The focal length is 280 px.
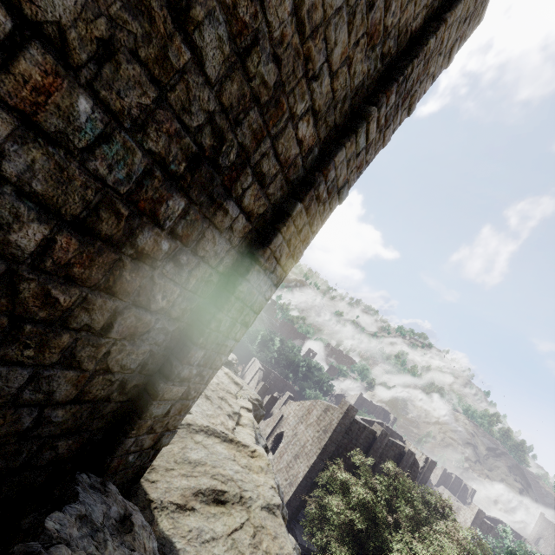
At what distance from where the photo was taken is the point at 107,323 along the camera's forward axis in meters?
3.26

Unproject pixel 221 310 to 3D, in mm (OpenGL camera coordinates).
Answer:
(-910, -529, -4516)

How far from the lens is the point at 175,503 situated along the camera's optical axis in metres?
5.20

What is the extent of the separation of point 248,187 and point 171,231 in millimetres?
1316

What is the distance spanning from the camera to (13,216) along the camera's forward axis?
2119 mm

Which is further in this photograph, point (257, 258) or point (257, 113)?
point (257, 258)

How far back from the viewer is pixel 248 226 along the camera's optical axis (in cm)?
443

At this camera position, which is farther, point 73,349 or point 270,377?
point 270,377

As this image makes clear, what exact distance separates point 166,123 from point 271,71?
153 cm

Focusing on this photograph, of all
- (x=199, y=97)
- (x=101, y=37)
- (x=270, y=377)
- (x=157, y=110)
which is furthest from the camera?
(x=270, y=377)

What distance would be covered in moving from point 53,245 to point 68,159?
29.7 inches

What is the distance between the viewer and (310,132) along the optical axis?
4.48 metres

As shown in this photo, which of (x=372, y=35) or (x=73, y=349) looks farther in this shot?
(x=372, y=35)

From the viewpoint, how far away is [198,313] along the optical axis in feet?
14.8

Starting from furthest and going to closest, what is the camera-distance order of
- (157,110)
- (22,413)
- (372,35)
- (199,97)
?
(372,35) → (22,413) → (199,97) → (157,110)

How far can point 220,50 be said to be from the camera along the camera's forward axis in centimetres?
271

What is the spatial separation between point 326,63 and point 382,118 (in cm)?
211

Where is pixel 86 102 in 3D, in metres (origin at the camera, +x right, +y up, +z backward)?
(-1.46, 1.33, -2.12)

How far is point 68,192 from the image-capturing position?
2.32 meters

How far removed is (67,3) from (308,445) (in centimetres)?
3400

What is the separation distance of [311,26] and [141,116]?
252cm

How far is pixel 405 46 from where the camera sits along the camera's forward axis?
527 centimetres

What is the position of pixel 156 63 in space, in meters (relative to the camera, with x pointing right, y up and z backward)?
(-1.02, 1.81, -2.35)
